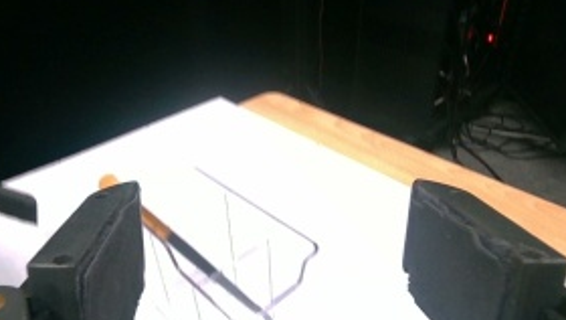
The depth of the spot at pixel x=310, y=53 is one hundred sixty-four centimetres.
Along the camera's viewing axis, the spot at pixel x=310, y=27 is one hundred fifty-nine centimetres out.
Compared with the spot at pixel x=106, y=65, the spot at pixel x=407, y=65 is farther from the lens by fifty-five centimetres.
